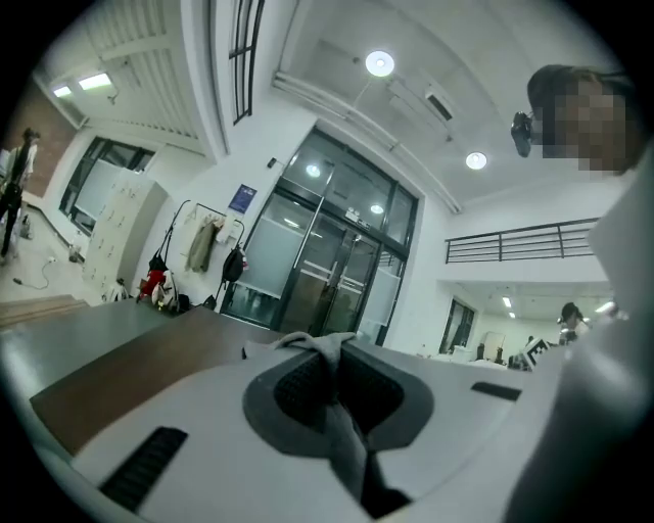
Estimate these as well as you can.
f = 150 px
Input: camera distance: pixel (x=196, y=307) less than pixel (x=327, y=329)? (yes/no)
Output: yes
